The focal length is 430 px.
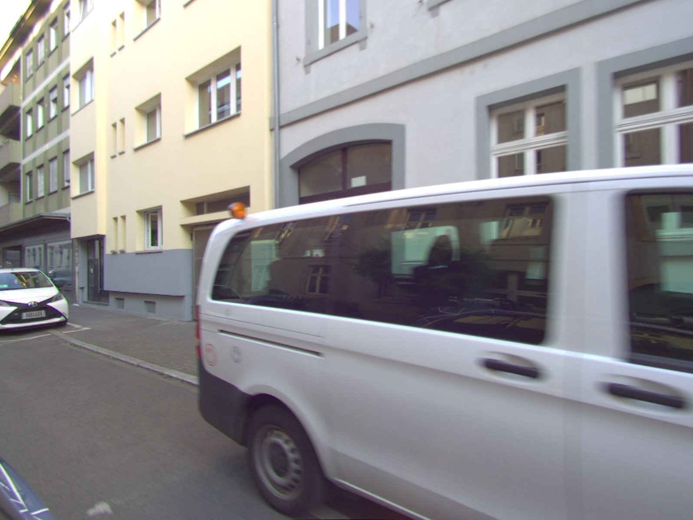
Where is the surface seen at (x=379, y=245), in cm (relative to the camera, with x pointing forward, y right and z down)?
(212, 16, -7)

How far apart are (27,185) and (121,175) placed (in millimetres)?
11772

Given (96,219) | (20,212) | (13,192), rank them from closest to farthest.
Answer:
(96,219), (20,212), (13,192)

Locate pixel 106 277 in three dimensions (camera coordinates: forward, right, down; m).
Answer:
(13.82, -7.66, 0.55)

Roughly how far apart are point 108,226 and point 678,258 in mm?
15030

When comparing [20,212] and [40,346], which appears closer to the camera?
[40,346]

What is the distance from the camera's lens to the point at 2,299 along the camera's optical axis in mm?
9565

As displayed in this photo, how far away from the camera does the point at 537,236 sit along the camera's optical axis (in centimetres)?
170

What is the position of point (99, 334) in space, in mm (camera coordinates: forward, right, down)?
(9570, -5459, 1600)

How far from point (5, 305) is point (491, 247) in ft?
36.8

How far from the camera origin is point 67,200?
656 inches

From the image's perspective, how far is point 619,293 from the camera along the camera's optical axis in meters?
1.47

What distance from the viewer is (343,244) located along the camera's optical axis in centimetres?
225

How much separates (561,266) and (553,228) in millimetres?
142

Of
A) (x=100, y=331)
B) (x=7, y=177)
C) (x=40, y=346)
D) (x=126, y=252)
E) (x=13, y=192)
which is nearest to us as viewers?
(x=40, y=346)

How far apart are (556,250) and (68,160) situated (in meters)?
19.7

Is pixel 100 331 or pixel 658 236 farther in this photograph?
pixel 100 331

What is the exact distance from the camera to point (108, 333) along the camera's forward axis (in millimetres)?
9561

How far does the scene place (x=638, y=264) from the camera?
1409 mm

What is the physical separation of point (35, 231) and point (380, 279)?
22.5 meters

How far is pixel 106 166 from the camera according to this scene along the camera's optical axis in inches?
543

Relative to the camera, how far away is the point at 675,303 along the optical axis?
1.35 meters

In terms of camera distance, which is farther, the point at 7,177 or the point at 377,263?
the point at 7,177
